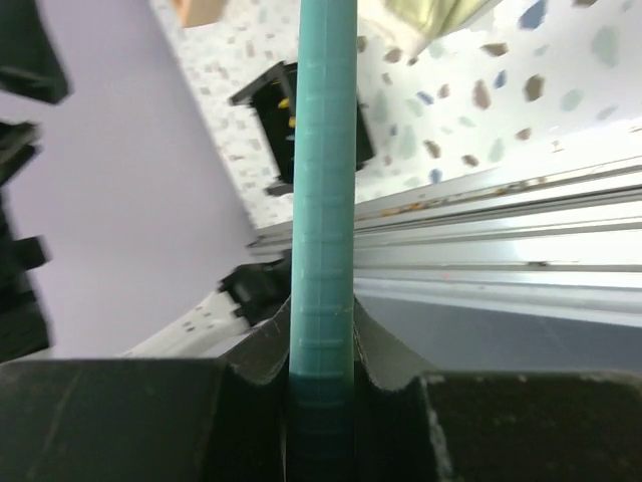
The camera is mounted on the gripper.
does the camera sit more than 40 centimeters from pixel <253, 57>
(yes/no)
Yes.
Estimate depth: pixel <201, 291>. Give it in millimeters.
I'd estimate 852 millimeters.
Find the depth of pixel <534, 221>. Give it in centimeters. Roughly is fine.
I'd estimate 29 centimeters.
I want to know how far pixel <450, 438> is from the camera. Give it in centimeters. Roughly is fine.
It's about 3 centimeters away.
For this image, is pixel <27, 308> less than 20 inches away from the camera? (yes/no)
Yes.
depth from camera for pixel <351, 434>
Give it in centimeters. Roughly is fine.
Around 7 centimeters.
